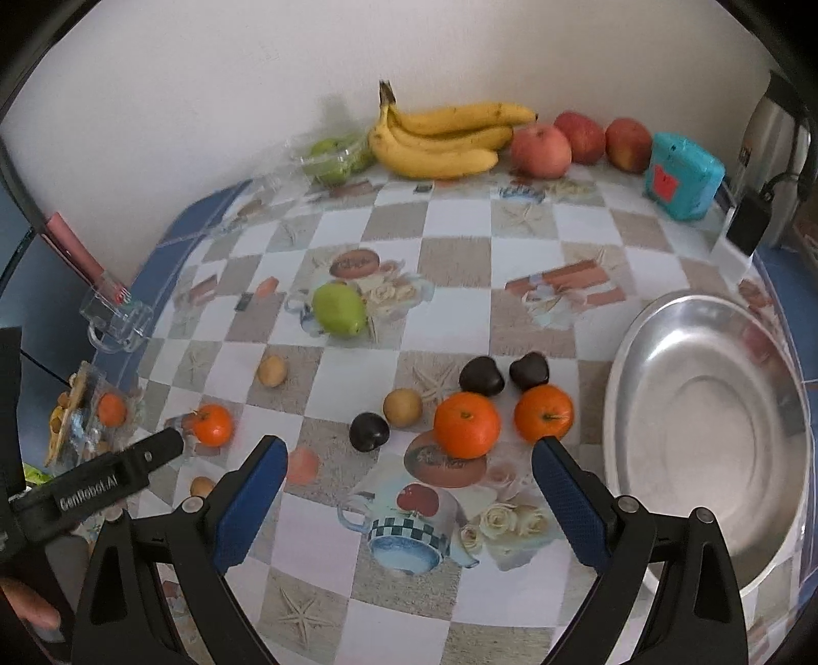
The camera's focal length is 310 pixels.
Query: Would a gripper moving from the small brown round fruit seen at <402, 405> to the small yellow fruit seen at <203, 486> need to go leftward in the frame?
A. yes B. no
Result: A
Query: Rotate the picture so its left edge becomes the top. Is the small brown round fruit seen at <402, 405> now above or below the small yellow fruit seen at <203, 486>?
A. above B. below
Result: B
